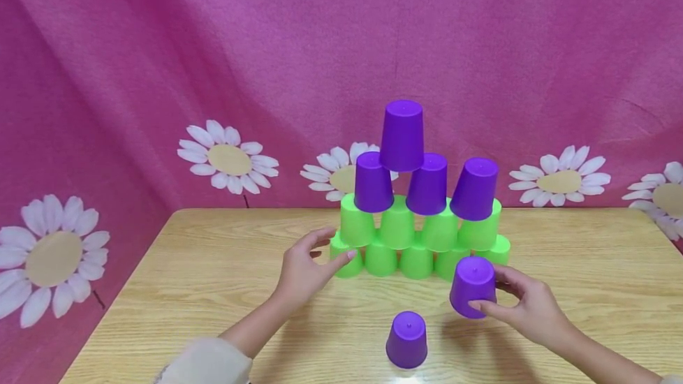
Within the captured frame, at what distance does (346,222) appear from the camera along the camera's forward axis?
54.2cm

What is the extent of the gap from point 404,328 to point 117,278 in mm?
481

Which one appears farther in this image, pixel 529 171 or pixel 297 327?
pixel 529 171

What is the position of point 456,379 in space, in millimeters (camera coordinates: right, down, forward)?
(157, 283, 470)

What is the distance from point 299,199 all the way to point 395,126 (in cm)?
37.0

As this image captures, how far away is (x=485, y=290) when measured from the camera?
41.4 centimetres

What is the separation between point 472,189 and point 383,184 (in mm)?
118

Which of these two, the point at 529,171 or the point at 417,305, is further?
the point at 529,171

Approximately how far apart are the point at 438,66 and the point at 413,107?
151mm

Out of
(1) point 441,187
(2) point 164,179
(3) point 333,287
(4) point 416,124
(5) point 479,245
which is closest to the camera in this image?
(4) point 416,124

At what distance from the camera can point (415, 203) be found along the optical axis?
0.492m

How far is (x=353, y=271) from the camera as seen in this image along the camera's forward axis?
621 millimetres

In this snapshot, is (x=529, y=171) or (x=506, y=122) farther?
(x=529, y=171)

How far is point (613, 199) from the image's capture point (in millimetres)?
655

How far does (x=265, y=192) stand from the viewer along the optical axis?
2.401 ft

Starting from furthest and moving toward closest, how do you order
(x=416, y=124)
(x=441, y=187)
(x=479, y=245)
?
(x=479, y=245), (x=441, y=187), (x=416, y=124)

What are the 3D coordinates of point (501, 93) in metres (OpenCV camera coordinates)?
(0.243, -0.166, 0.509)

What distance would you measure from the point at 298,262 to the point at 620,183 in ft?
2.034

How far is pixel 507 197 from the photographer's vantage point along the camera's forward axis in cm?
69.2

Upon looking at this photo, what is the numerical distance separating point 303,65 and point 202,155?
288mm

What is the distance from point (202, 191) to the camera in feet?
2.441

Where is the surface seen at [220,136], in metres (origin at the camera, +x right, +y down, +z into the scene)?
(-0.210, -0.109, 0.632)

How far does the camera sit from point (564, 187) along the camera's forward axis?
63.6 centimetres
